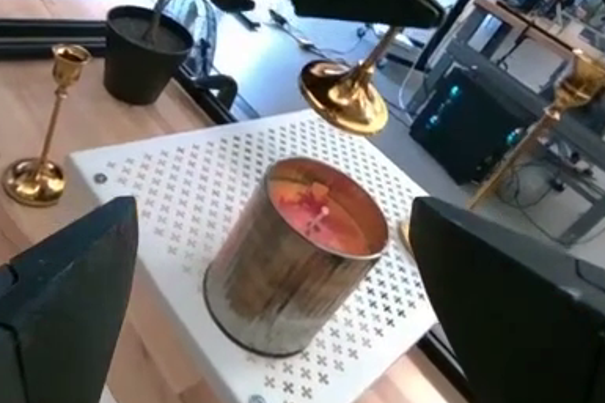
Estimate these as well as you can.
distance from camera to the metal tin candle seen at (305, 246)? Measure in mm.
246 mm
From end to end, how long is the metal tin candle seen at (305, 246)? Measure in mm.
114 mm
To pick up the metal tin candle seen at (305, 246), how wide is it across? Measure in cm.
6.8 cm
